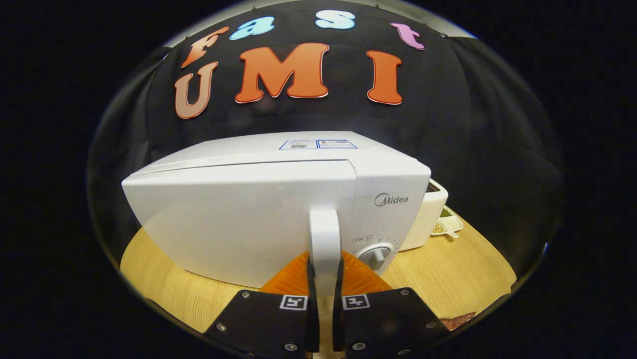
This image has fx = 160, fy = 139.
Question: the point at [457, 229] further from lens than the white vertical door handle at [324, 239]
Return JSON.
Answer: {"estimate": true}

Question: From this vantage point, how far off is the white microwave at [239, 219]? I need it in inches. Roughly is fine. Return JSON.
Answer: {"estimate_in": 5}

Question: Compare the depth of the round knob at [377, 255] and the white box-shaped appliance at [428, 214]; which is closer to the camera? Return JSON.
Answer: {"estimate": "round knob"}

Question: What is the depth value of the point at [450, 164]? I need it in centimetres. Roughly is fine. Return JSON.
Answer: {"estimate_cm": 64}

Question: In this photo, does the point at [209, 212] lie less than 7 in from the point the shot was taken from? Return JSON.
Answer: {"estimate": true}

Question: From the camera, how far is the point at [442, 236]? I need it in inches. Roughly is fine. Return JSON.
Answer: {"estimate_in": 13}

